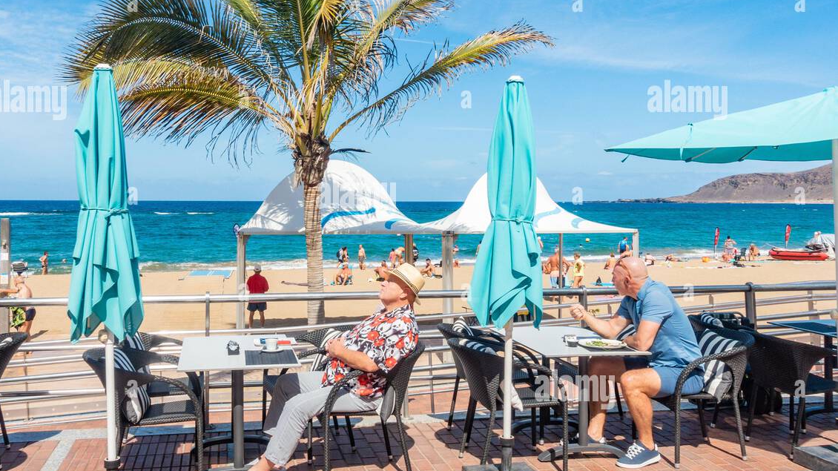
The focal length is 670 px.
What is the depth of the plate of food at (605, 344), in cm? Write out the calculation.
Edges: (579, 345), (625, 345)
Actual size ≈ 33.0 cm
Size in the image = 625 − 579 = 46 px
Distance from the camera = focal length × actual size ÷ size in the image = 670 × 33.0 ÷ 46 = 480.7 cm
